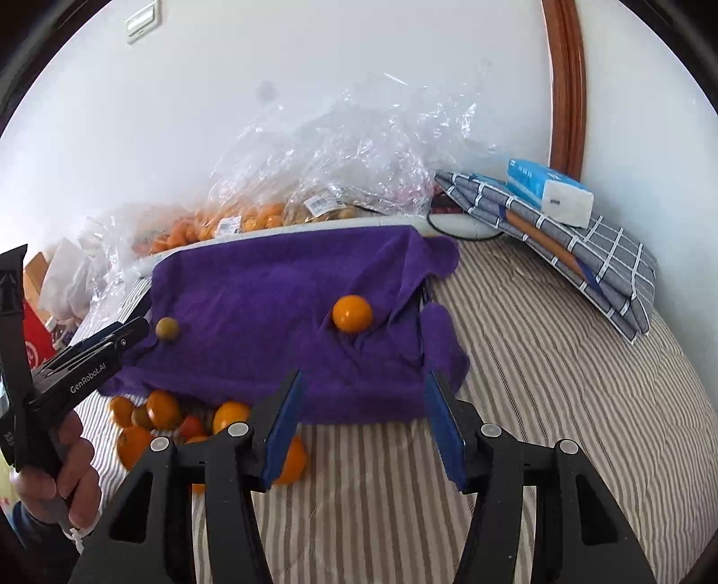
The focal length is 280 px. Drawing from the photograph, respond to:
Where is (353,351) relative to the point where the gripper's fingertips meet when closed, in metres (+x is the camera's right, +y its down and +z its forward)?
(-0.009, -0.001, 0.084)

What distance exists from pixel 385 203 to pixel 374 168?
0.069m

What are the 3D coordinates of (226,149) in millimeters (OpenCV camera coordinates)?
(-244, -275, 390)

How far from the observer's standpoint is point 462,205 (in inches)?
12.91

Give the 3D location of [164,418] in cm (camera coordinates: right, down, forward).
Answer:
(-15.6, 8.9, 16.1)

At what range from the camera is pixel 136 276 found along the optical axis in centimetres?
34.7

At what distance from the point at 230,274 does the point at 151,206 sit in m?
0.244

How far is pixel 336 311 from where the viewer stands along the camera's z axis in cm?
22.5

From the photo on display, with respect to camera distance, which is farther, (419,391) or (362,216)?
(362,216)

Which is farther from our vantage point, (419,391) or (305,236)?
(305,236)

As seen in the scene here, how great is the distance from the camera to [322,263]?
30.6 centimetres

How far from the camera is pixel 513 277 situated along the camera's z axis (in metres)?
0.277

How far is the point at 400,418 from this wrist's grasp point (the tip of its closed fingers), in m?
0.063

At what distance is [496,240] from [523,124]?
0.995ft

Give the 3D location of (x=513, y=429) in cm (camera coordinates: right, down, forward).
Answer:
(10.3, 8.6, 15.6)

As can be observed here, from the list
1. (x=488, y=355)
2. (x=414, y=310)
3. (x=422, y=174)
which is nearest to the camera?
(x=488, y=355)

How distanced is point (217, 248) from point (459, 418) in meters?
0.351

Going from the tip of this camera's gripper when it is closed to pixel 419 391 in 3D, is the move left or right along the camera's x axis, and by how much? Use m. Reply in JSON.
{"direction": "right", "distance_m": 0.032}

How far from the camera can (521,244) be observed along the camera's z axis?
1.076 ft

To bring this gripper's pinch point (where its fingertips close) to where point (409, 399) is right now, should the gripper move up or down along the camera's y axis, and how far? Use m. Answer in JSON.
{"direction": "down", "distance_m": 0.021}

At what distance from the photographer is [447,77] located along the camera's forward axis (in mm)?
339

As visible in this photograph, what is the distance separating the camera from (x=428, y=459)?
0.501 ft

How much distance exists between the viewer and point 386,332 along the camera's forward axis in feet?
0.736

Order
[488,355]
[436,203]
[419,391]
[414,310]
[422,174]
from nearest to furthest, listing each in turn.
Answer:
[419,391], [488,355], [414,310], [422,174], [436,203]

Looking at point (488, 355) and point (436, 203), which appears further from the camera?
point (436, 203)

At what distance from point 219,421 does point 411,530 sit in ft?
0.454

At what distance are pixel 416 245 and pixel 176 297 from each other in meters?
0.301
